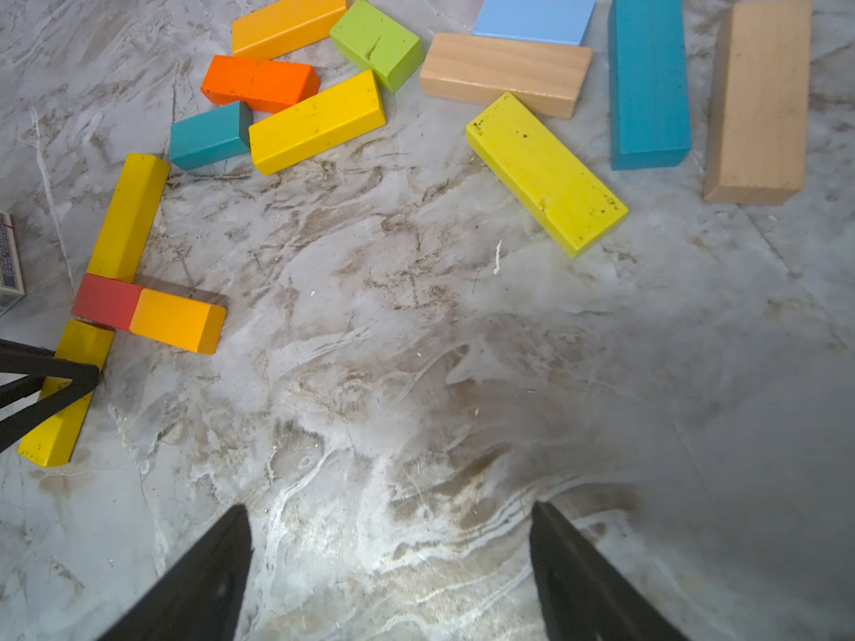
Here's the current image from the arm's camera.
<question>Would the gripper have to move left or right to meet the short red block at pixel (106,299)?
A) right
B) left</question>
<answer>B</answer>
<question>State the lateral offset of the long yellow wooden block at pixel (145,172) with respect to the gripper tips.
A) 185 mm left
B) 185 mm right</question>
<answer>A</answer>
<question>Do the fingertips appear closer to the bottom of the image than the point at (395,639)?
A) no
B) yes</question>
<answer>A</answer>
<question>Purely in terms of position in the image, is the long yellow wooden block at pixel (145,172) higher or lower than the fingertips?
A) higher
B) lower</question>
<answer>A</answer>
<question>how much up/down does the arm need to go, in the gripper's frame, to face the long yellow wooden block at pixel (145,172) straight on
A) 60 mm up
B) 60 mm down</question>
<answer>A</answer>
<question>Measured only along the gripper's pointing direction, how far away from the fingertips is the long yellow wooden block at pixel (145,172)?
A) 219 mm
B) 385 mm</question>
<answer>A</answer>
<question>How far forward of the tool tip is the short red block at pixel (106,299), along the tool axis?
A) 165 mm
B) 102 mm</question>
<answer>A</answer>
